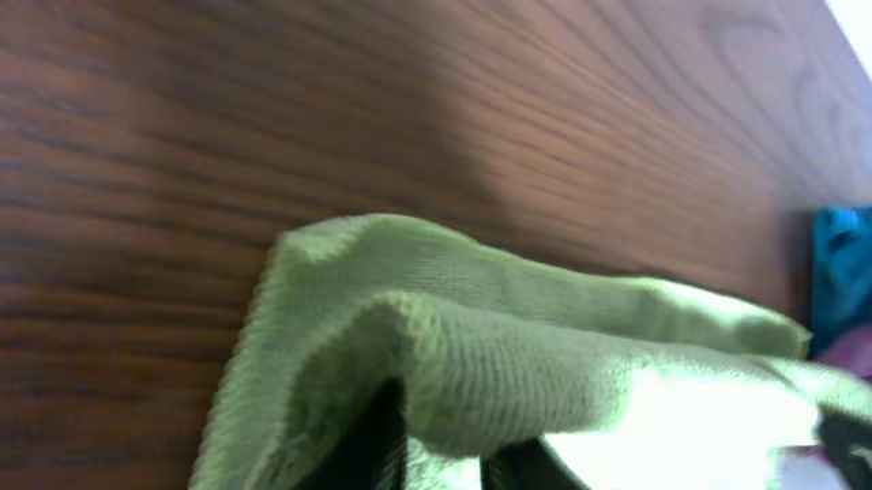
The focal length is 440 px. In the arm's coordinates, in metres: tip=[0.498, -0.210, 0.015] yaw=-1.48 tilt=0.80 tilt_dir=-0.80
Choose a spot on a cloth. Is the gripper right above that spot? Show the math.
Cloth: at (842, 223)
Going straight down, the gripper lands at: (387, 380)
Gap right in the picture: about 0.373 m
Gap up in the picture: about 0.056 m
Picture right, in the arm's axes = (cos(yaw), sin(yaw)) = (cos(-1.48), sin(-1.48)) = (0.091, -0.996)
Picture up, in the arm's axes = (-sin(yaw), cos(yaw)) = (0.996, 0.091)
Move = gap right * picture right + gap up * picture up = 0.373 * (0.091, -0.996) + 0.056 * (0.996, 0.091) = (0.090, -0.366) m
Goal = tip + move = (0.498, -0.210) + (0.090, -0.366) = (0.588, -0.576) m
Length of the move = sqrt(0.090^2 + (-0.366)^2) = 0.377 m
Lined up (within 0.02 m)? 0.377 >= 0.02, so no
